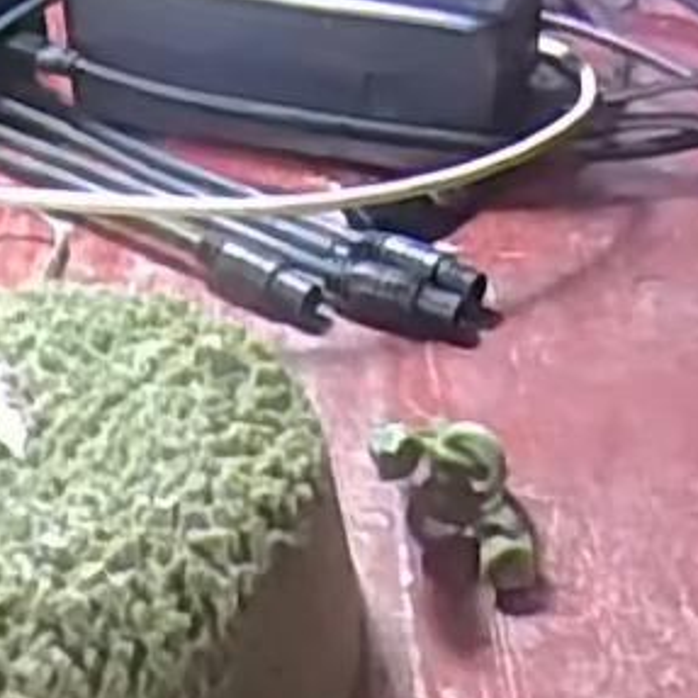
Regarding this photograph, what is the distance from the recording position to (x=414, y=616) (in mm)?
267

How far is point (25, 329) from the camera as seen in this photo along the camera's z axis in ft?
0.852

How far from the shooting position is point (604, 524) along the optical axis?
28.7 cm

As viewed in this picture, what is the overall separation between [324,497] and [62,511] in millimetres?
43

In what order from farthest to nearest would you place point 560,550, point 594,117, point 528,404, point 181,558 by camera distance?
point 594,117, point 528,404, point 560,550, point 181,558

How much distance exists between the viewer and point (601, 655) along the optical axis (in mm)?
260

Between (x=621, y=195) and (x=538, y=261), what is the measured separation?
4.2 centimetres

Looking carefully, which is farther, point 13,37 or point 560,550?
point 13,37

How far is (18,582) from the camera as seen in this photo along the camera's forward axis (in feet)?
0.688

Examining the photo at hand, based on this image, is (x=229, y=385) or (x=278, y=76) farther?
(x=278, y=76)

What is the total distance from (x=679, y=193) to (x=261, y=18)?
0.123m

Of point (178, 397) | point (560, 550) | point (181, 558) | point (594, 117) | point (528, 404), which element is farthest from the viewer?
point (594, 117)

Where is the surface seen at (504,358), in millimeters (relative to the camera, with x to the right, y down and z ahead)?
(35, 2, 329)

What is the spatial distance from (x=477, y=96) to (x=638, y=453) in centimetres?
11.7

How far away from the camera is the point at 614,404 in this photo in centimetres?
31.8

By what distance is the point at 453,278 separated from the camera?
34.0 cm

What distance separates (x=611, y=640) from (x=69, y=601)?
4.04 inches

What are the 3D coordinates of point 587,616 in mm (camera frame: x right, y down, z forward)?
(43, 48, 267)

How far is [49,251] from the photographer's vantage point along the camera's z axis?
36.8cm

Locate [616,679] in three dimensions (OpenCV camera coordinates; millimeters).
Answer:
(46, 56, 255)

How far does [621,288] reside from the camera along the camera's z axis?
355 mm

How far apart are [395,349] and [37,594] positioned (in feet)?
0.462

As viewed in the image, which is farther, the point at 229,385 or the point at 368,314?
the point at 368,314
